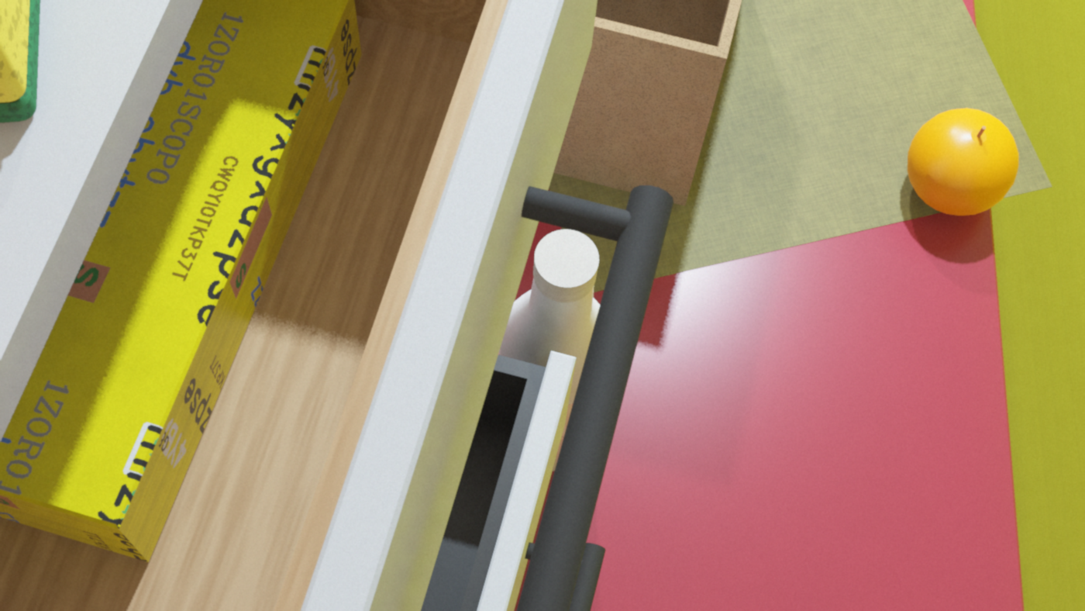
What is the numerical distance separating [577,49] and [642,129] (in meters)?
0.478

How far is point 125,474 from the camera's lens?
1.041 feet

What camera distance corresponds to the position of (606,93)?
2.689 feet

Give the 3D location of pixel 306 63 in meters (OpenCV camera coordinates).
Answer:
(-0.063, -0.065, 0.366)

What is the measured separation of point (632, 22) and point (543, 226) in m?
0.175

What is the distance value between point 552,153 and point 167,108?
0.104 m

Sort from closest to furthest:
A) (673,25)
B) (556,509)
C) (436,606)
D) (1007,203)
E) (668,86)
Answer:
(556,509) → (436,606) → (668,86) → (673,25) → (1007,203)

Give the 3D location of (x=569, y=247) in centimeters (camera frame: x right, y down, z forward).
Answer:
(1.2, -2.7, 63.7)

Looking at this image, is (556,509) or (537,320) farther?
(537,320)

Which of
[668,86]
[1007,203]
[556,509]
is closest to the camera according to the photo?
[556,509]

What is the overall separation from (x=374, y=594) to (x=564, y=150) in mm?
659

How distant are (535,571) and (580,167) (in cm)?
62.8

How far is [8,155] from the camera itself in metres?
0.266

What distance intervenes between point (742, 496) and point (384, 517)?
1.966ft

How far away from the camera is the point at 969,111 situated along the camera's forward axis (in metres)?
0.884

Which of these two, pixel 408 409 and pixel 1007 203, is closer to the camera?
pixel 408 409

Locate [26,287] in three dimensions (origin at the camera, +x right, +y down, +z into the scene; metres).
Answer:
(-0.096, -0.003, 0.255)

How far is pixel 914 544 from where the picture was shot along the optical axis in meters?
0.823

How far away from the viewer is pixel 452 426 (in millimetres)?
308

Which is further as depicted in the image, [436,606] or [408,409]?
[436,606]

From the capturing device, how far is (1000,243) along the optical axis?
5.224ft

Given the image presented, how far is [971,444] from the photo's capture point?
0.851 m

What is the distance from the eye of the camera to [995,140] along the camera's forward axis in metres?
0.869
